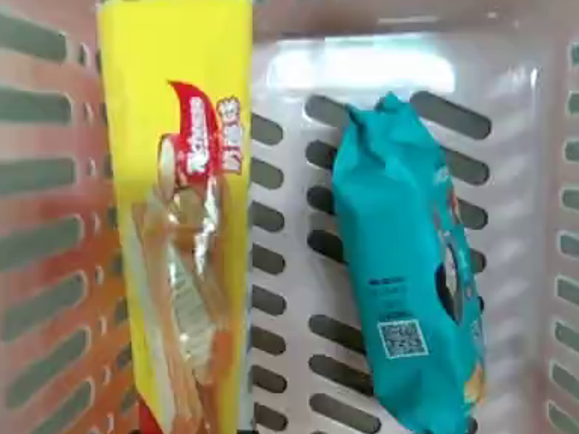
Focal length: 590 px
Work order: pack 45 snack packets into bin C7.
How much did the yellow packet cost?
I can't tell its price from the photo.
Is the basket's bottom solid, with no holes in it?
No, it has slotted holes.
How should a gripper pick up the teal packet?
Grip it gently around the middle so the soft wrapper and its contents aren't crushed.
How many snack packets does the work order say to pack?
The work order says to pack 45 snack packets.
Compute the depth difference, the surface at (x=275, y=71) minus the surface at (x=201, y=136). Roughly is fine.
12 centimetres, approximately.
